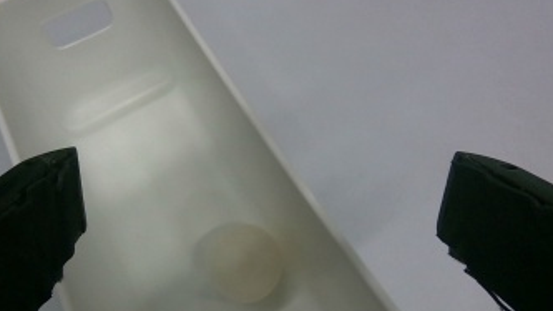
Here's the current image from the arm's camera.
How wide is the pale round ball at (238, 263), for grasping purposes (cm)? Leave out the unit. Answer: 4.5
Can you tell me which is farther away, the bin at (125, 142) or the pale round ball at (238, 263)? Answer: bin
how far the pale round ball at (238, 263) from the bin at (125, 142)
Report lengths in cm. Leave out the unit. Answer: 11.3
